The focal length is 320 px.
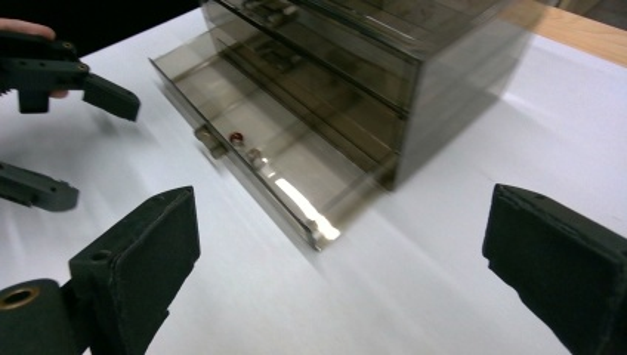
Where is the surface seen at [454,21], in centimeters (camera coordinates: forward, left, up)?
(15.2, -6.8, 7.4)

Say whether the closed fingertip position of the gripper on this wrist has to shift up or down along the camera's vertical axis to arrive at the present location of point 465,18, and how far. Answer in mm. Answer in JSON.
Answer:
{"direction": "up", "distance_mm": 83}

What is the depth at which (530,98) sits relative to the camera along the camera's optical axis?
0.26 metres

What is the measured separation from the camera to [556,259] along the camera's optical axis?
2.78 inches

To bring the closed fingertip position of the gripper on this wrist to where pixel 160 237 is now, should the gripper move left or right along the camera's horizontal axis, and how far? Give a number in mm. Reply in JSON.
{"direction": "left", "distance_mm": 43}

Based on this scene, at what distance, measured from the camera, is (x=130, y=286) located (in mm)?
63

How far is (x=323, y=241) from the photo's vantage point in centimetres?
20.2

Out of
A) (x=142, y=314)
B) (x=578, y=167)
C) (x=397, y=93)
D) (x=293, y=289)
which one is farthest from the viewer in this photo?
(x=578, y=167)

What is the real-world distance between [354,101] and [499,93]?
136 millimetres

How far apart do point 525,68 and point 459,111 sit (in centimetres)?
12.9

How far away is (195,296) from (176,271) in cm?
12.6

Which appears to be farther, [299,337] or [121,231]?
[299,337]

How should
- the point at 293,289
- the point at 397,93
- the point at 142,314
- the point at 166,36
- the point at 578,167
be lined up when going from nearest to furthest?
the point at 142,314
the point at 397,93
the point at 293,289
the point at 578,167
the point at 166,36

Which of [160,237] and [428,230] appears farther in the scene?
[428,230]

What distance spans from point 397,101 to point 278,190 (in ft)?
0.34

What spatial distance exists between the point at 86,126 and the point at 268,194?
0.20m

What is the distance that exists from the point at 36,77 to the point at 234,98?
0.457 feet

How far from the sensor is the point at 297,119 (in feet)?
0.87

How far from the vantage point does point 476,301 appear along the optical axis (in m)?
0.18

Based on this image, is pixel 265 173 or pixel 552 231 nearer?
pixel 552 231

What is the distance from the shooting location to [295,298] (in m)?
0.19

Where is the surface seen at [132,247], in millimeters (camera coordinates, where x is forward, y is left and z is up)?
(63, 36, -14)

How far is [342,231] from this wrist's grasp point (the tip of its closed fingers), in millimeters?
99

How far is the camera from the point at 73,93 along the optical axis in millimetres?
318

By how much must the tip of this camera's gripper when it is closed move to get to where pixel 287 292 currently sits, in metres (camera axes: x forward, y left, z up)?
(0.075, 0.024, -0.061)

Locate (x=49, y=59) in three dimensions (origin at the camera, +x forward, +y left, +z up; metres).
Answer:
(0.233, 0.192, 0.085)

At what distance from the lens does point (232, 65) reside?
12.53 inches
